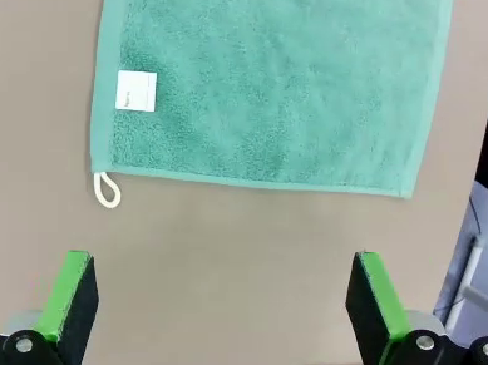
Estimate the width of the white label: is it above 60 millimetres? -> no
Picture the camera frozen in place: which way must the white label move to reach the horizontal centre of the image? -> right
